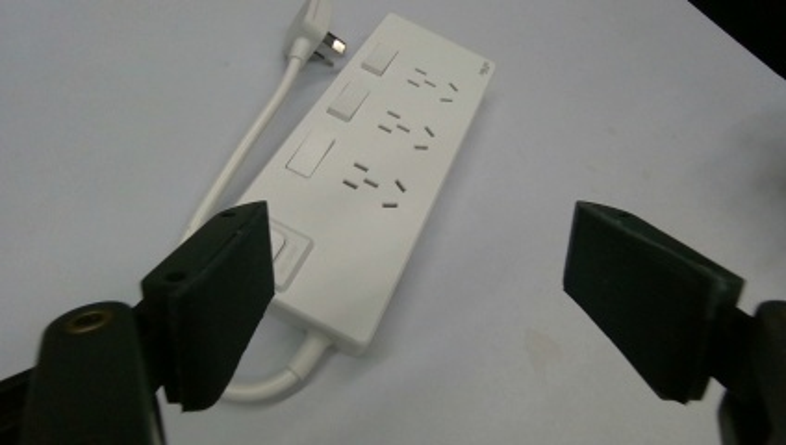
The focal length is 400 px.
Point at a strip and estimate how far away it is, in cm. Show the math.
Position in the image: (371, 175)
Opposite edges: (252, 180), (411, 253)
Apparent size = sqrt((411 - 252)^2 + (253 - 180)^2) = 175 px
Actual size: about 8.6 cm
Depth = focal length * actual size / apparent size = 400 * 8.6 / 175 = 19.7 cm
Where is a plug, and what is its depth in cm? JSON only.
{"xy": [316, 28], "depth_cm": 24.7}
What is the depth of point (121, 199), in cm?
20.4
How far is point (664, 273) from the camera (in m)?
0.08
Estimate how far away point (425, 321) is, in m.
0.21
